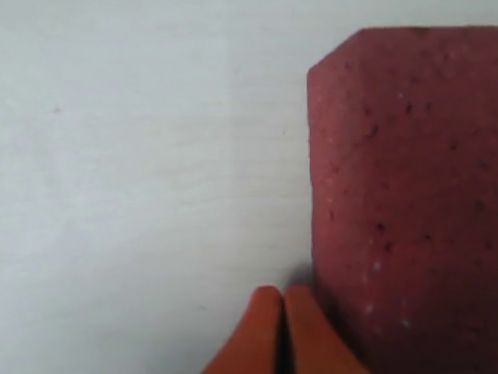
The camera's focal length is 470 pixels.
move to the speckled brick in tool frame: right: 3.1 centimetres; up: 5.2 centimetres; back: 1.1 centimetres
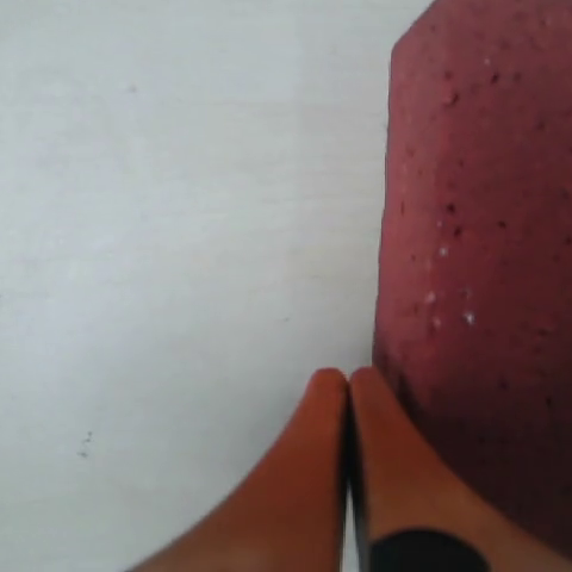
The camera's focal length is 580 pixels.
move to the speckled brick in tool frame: right: 3.4 centimetres; up: 2.5 centimetres; back: 1.0 centimetres
